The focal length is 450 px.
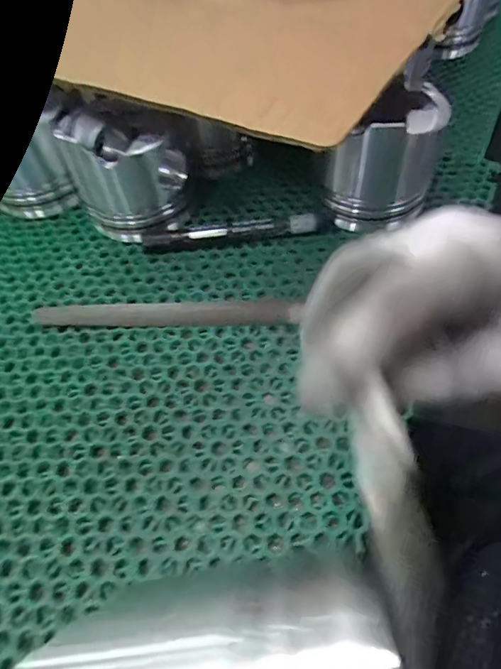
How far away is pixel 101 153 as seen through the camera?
0.36 metres

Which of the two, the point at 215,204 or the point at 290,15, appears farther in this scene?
the point at 290,15

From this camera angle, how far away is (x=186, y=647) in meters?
0.12

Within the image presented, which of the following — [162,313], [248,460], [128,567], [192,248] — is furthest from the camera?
[192,248]

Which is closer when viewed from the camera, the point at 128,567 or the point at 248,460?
the point at 128,567

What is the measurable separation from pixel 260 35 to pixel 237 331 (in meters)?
0.32

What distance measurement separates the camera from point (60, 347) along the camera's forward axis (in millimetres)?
310

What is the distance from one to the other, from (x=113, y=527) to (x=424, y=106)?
345mm

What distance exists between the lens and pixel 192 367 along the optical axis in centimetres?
29.5

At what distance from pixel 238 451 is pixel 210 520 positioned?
40 mm

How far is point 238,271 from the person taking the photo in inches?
13.35

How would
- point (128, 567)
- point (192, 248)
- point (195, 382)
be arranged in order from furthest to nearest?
point (192, 248) → point (195, 382) → point (128, 567)

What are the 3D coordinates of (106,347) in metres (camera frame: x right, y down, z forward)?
(-0.098, 0.009, 0.307)

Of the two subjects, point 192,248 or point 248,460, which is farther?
point 192,248

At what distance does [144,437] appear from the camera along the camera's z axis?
27.0 cm

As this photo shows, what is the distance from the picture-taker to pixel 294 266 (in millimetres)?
339

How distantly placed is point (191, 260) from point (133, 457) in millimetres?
156

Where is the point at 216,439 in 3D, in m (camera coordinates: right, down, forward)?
(-0.020, 0.062, 0.267)

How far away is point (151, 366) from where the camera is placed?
29.7 centimetres

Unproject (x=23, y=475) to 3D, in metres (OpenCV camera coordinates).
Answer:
(-0.131, 0.081, 0.260)

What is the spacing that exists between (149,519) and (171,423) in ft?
0.18

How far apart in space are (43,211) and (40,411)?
206mm

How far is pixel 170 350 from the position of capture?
0.995 ft
